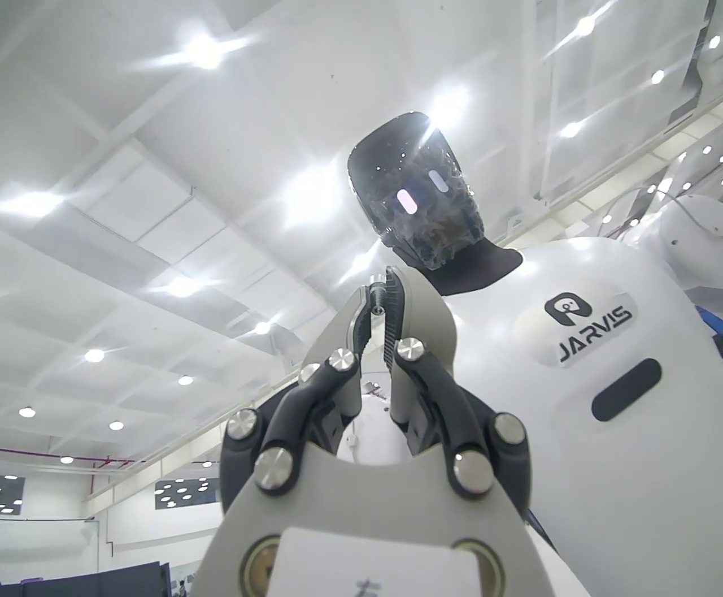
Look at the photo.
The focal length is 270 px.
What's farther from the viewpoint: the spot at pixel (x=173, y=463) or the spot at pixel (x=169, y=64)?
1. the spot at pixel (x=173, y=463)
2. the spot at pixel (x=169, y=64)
1
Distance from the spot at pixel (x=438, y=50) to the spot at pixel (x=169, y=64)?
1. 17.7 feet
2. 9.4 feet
2
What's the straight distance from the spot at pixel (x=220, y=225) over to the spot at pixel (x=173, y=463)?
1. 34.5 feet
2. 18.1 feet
2
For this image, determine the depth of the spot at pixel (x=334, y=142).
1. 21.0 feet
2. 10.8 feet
2
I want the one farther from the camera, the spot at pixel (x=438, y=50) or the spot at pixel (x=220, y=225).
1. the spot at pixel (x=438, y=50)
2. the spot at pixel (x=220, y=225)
2
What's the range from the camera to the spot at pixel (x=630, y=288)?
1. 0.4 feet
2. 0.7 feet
2
